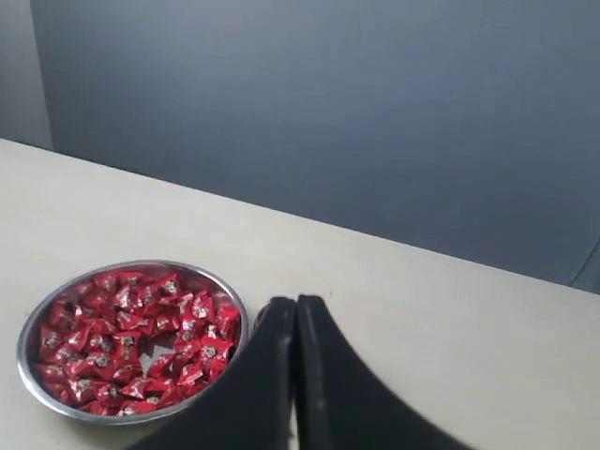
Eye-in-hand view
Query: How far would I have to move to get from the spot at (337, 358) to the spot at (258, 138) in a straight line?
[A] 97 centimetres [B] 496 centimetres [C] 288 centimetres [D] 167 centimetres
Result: [A] 97 centimetres
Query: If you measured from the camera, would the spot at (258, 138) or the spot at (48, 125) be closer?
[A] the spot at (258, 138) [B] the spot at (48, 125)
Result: [A] the spot at (258, 138)
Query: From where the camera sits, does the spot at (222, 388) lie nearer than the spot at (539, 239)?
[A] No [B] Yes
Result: [B] Yes
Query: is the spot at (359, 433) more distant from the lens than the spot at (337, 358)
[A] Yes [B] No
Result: [B] No
